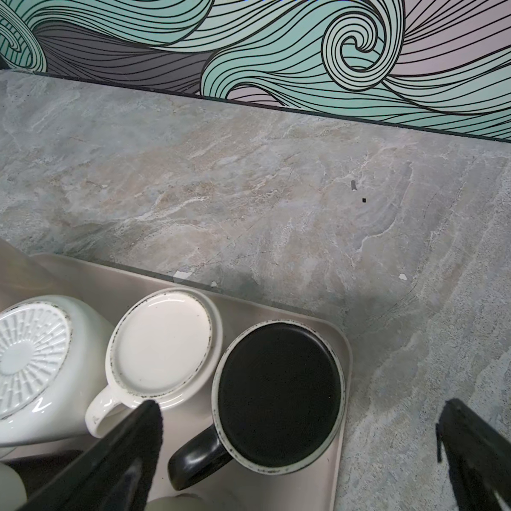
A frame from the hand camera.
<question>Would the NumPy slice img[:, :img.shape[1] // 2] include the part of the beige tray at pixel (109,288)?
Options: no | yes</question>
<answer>yes</answer>
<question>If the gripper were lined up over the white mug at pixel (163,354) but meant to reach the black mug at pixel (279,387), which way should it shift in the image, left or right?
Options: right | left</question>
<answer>right</answer>
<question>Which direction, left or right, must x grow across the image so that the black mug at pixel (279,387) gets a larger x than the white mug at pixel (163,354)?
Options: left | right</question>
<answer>right</answer>
